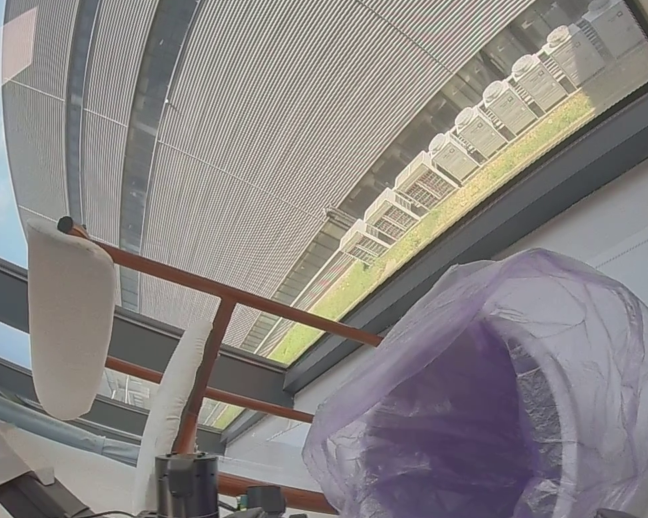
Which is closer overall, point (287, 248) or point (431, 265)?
point (431, 265)

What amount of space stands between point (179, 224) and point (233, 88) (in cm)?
38.8

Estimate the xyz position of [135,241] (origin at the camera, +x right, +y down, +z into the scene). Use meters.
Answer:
(-0.515, -0.066, 0.956)

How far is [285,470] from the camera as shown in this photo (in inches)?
43.95

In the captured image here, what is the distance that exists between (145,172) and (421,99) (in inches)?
22.71

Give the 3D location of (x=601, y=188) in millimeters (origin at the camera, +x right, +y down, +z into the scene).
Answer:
(417, -137, 436)

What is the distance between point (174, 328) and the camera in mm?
1250

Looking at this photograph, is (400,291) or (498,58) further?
(400,291)

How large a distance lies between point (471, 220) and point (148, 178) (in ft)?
2.245

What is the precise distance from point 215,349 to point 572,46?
2.518 feet

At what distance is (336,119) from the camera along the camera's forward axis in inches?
23.73

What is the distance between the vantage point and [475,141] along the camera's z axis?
56.0 centimetres

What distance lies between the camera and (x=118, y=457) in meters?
2.498

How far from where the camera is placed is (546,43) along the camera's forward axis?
408 millimetres

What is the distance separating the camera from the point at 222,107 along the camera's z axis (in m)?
0.621

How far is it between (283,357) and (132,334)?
0.549 meters

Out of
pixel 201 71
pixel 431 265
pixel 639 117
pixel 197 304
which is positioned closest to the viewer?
pixel 639 117

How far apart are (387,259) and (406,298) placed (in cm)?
11.0

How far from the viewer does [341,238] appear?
0.812 metres

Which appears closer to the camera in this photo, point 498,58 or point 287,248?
point 498,58

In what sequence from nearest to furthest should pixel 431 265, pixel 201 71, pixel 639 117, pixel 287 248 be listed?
1. pixel 639 117
2. pixel 201 71
3. pixel 431 265
4. pixel 287 248

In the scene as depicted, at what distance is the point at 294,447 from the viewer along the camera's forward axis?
1119mm

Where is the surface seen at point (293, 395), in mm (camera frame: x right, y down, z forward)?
(-134, 510, 1290)
